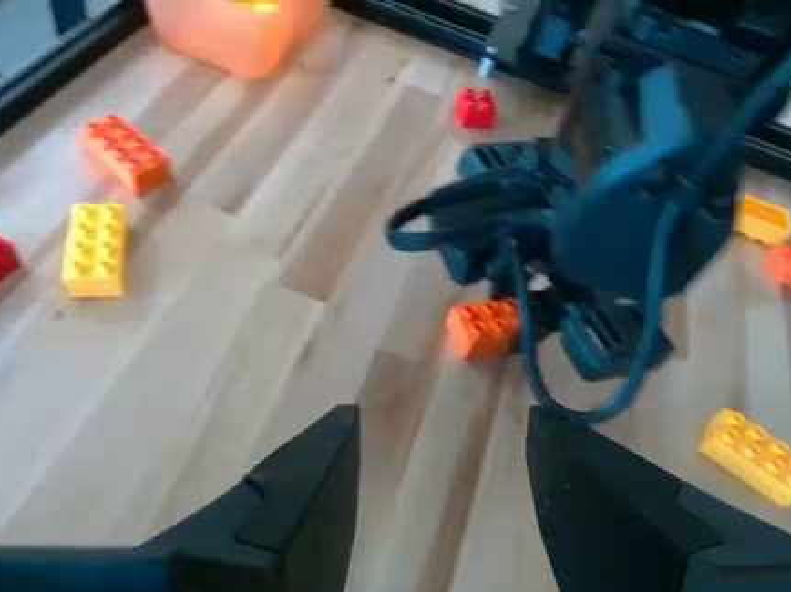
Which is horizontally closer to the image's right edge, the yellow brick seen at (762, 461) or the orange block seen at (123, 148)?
The yellow brick
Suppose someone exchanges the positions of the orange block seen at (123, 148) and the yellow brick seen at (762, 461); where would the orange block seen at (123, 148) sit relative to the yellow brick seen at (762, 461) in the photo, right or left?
Right
